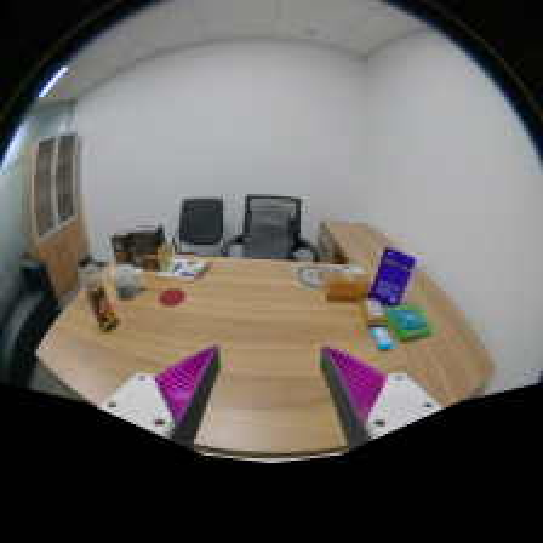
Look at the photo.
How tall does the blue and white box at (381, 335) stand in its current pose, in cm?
2.0 cm.
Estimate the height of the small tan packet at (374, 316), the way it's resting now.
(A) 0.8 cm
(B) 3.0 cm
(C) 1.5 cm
B
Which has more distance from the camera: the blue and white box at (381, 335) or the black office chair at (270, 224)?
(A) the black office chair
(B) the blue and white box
A
